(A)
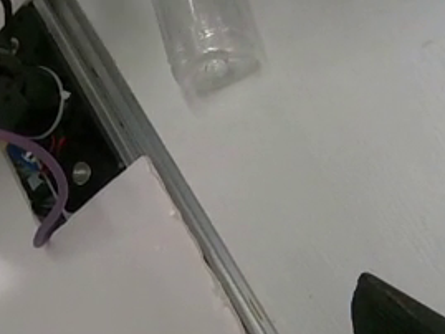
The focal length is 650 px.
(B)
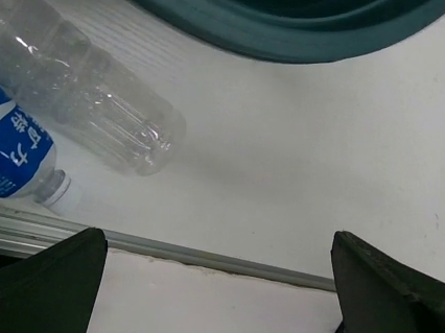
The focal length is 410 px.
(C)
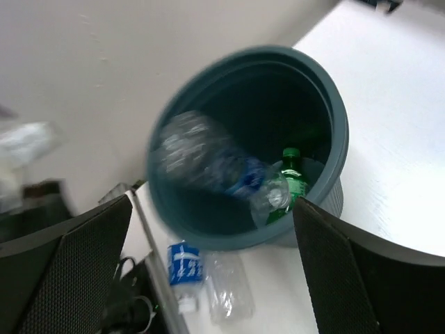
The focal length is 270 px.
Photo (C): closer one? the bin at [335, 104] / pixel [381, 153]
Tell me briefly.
Closer: the bin at [335, 104]
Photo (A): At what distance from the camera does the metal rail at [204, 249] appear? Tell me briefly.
It's about 19.9 inches away.
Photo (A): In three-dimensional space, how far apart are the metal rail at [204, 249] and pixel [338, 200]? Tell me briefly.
Around 4.4 inches, point to point.
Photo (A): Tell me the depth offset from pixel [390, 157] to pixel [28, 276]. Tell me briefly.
That's about 5.2 inches.
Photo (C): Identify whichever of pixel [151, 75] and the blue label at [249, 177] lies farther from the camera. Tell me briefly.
Pixel [151, 75] is the farther one.
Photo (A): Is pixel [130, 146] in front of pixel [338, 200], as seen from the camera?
no
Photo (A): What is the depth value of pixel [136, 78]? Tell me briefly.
Close to 21.8 inches.
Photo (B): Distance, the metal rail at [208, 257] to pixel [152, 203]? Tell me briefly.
The distance is about 4.0 inches.
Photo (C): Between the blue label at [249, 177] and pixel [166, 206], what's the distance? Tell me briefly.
I'd say 5.0 inches.
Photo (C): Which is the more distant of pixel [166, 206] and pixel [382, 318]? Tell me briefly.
Pixel [166, 206], by depth.
